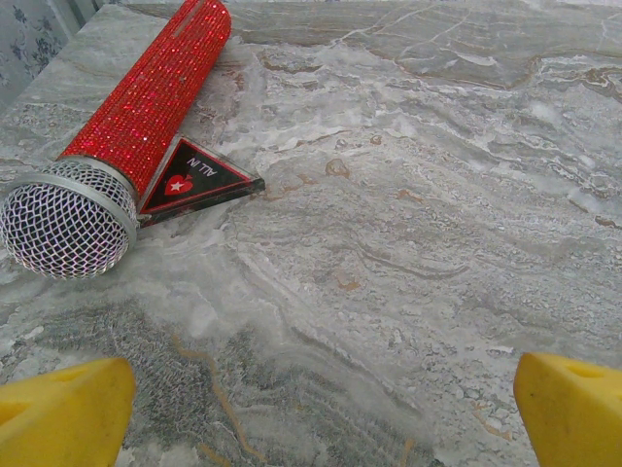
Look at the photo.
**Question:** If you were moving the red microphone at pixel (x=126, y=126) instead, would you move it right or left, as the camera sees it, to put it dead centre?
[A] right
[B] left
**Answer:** A

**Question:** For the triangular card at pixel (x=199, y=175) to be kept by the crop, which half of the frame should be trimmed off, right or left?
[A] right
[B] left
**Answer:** A

